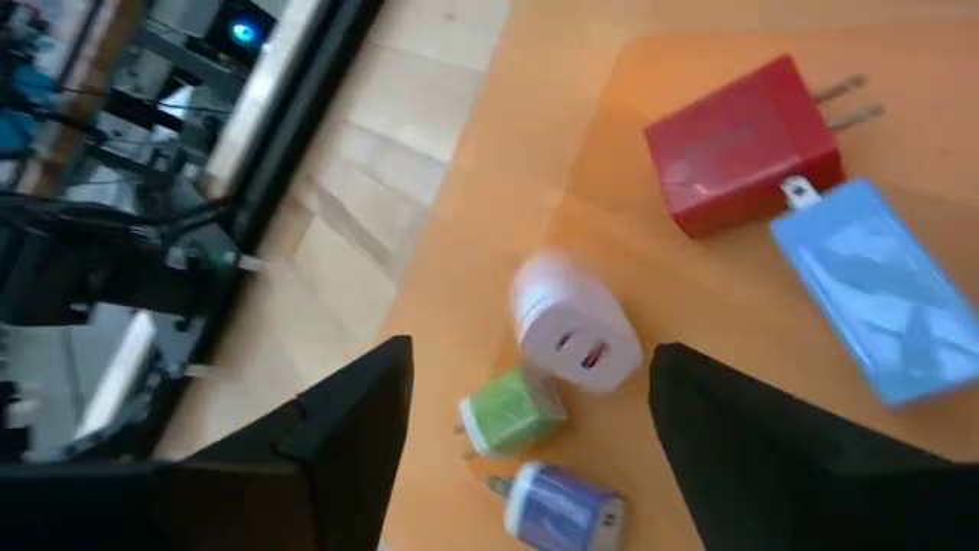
Q: In a top-bottom mirrored copy of this photo, which side shows the blue plug adapter at 898,312, right or left?
A: right
Q: Which side of the image centre has room free of the blue plug adapter at 898,312, left or right?
A: left
Q: A hand reaching in from which edge of the photo is more likely to knock the red block at 745,138, right or left?
A: right
Q: The arm nudges the red block at 745,138 directly toward the white plug adapter at 575,334. In which image direction does the red block at 745,138 move, right or left?
A: left
